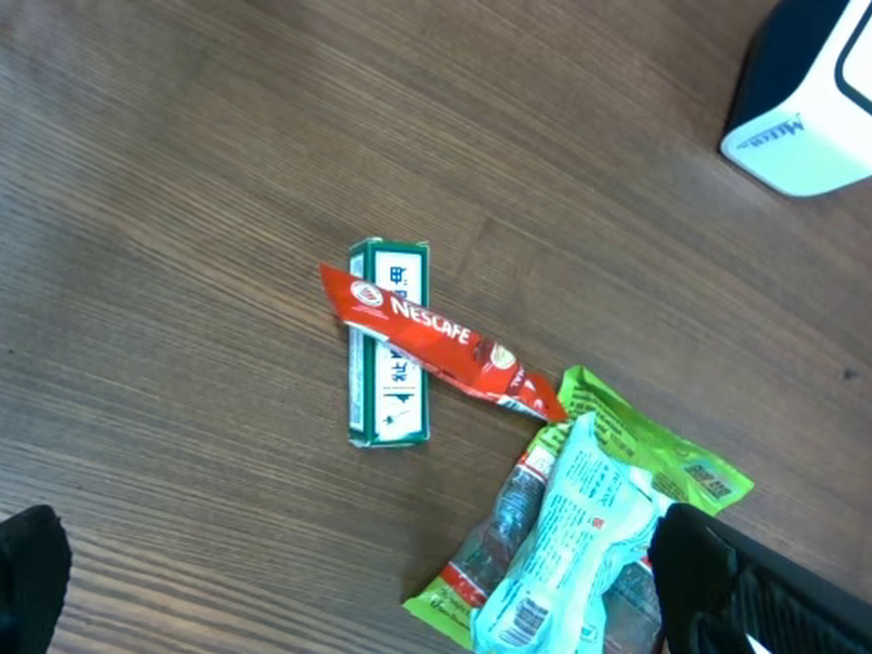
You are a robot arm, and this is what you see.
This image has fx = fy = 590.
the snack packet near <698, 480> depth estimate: 34.1 cm
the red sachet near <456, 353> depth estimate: 28.4 cm
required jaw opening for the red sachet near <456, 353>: 2.7 cm
